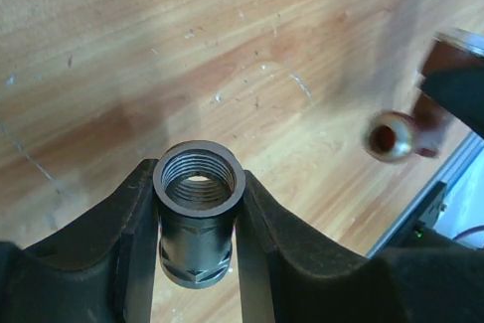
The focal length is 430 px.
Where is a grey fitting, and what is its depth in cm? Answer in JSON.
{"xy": [200, 176], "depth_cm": 13.7}
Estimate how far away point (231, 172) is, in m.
0.130
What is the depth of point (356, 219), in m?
0.355
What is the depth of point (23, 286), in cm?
3.3
